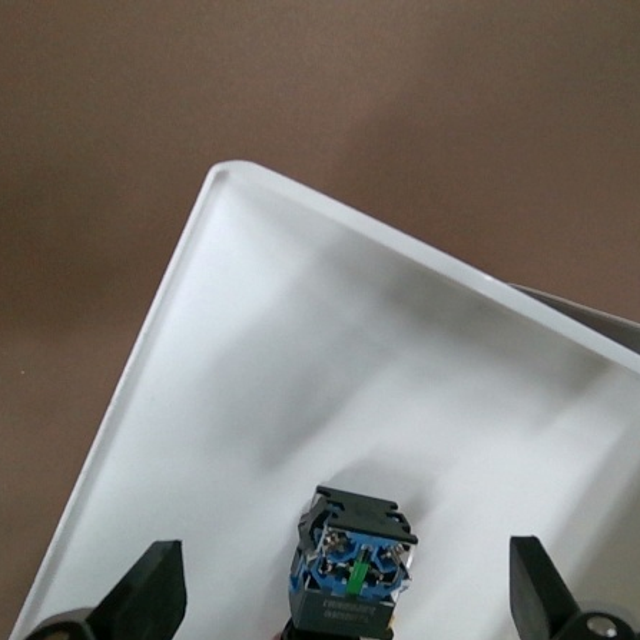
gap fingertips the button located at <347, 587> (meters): 0.04
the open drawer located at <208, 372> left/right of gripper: left
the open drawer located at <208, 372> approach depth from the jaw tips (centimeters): 3
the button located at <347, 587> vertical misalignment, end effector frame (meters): down 0.03
